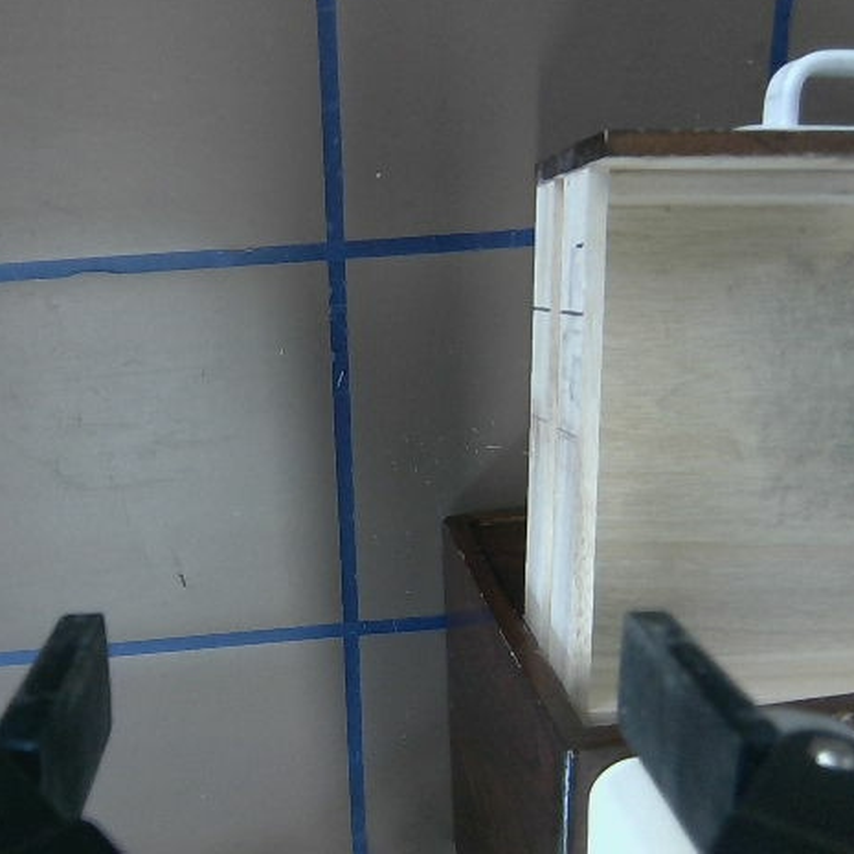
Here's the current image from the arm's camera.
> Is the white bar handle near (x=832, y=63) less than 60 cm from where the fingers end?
Yep
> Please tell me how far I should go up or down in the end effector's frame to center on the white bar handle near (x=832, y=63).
Up: 13.4 cm
